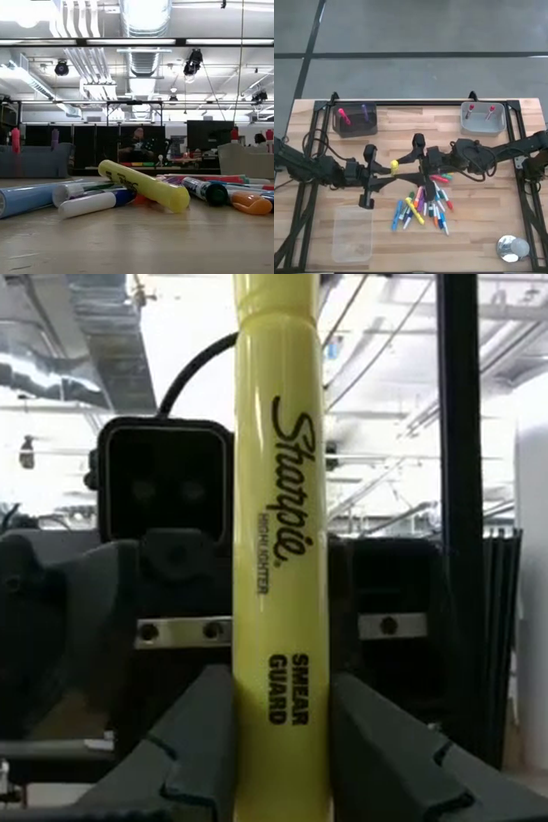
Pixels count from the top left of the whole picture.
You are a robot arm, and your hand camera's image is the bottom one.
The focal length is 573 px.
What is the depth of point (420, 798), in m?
0.066
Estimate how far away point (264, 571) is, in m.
0.099
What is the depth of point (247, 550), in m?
0.102
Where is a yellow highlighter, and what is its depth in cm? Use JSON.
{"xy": [279, 538], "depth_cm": 10.0}
